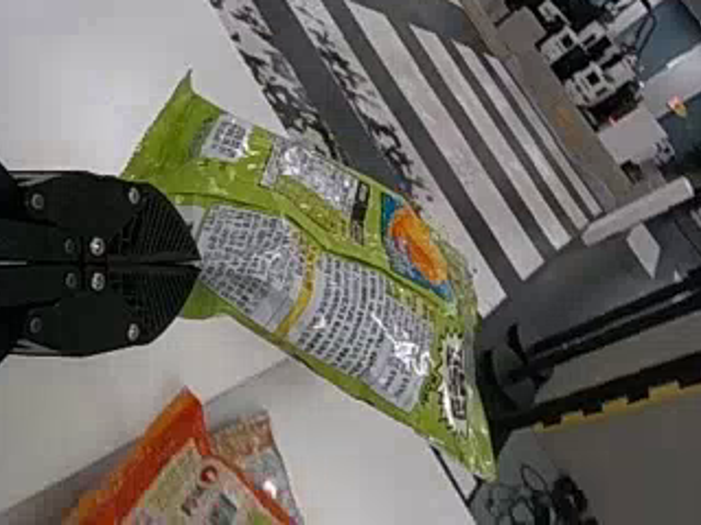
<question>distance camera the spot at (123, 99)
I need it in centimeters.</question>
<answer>45.6 centimeters</answer>
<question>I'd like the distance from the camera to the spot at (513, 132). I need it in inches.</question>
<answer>178.5 inches</answer>
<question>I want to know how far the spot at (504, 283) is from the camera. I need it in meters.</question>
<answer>2.768 meters</answer>
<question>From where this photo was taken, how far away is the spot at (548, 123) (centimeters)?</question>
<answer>592.0 centimeters</answer>
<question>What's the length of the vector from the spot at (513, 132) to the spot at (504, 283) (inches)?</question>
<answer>91.5 inches</answer>
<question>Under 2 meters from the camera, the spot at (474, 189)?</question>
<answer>no</answer>
